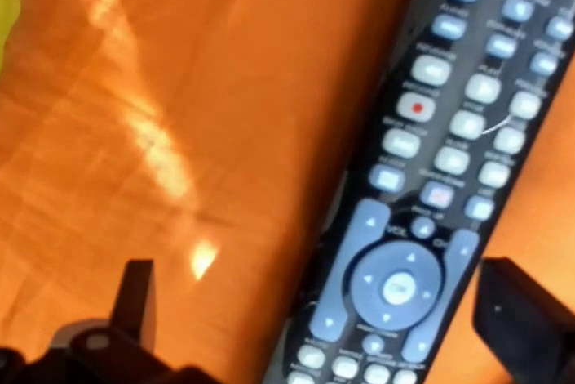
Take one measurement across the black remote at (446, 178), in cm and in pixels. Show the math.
Actual span ≈ 4.3 cm
Edge pixels: (360, 145), (505, 202)
Apparent span = √((505 - 360)² + (202 - 145)²) = 156 px
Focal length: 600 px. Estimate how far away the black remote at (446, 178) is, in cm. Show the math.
Distance = focal length × actual span / apparent span = 600 × 4.3 / 156 = 16.5 cm
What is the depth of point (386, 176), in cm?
15.7
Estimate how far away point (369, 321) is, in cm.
16.6
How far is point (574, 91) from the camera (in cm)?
17.6
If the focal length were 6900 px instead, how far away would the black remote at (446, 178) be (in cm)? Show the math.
Distance = focal length × actual span / apparent span = 6900 × 4.3 / 156 = 190.2 cm
